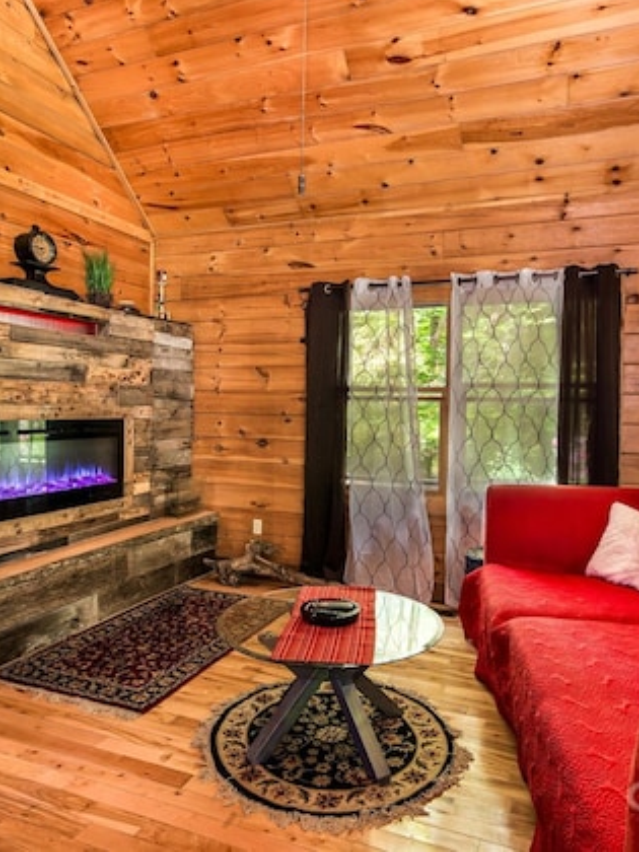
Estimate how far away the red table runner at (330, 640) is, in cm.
195.5
